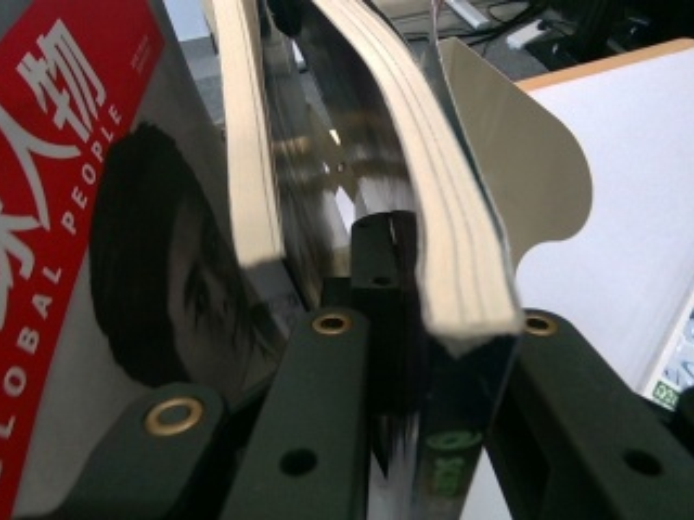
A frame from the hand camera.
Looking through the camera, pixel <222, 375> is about 22.8 centimeters away.
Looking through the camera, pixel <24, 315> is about 11.7 centimeters away.
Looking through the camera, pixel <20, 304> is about 11.7 centimeters away.
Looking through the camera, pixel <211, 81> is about 165.1 centimeters away.
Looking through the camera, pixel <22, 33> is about 12.8 centimeters away.
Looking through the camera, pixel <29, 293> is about 11.9 centimeters away.
